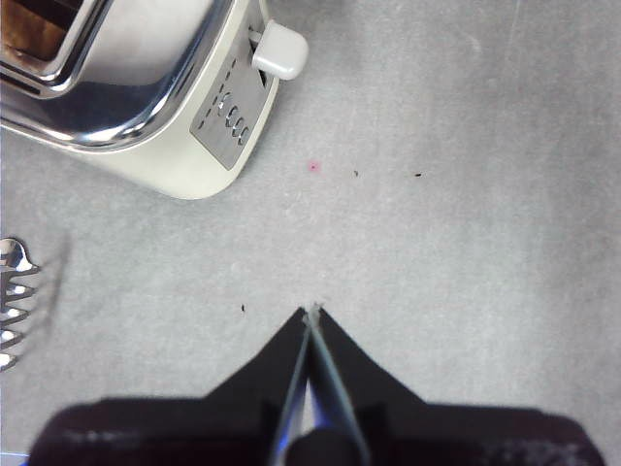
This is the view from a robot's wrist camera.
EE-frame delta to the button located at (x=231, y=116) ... Left: 51 mm, up: 42 mm, forward: 154 mm
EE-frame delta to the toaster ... Left: 70 mm, up: 61 mm, forward: 81 mm
